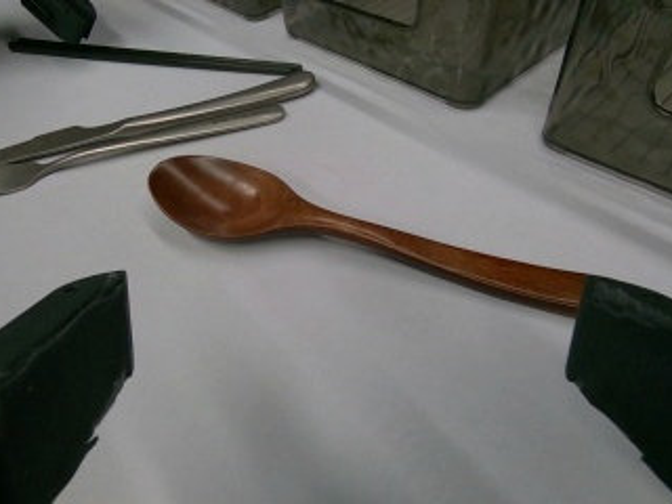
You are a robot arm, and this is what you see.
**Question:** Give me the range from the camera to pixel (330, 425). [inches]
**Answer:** 5.2 inches

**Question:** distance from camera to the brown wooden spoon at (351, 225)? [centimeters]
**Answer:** 17.1 centimeters

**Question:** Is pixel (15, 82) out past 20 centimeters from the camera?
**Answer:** yes

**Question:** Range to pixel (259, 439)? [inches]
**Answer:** 5.2 inches

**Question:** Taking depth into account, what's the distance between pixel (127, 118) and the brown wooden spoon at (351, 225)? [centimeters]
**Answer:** 15.5 centimeters

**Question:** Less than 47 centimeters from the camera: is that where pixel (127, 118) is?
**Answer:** yes

